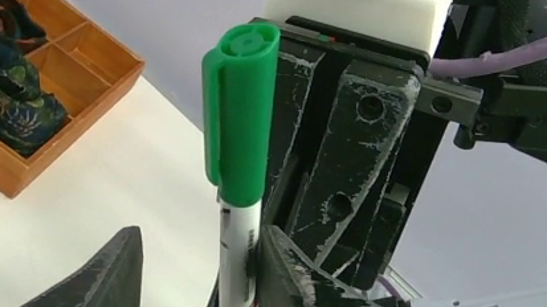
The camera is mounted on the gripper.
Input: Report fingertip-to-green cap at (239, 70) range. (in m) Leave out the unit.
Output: 0.062
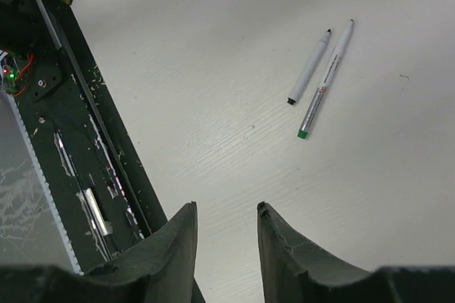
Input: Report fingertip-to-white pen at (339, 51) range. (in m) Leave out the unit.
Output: 0.253
